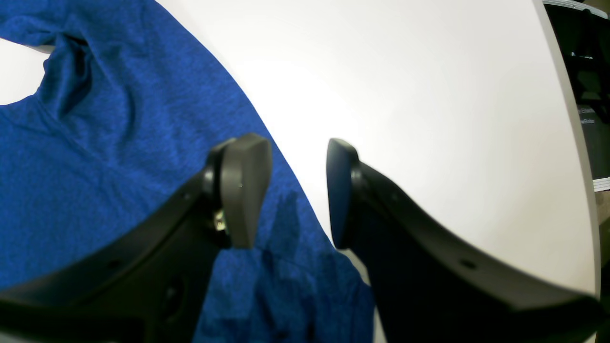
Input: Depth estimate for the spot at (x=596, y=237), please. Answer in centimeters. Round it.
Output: ~20 cm
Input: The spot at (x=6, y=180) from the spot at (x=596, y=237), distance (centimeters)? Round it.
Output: ~47 cm
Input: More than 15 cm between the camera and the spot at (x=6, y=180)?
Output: yes
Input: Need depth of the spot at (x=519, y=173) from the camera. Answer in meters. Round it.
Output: ~0.21 m
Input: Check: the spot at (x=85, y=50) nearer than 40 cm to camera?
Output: yes
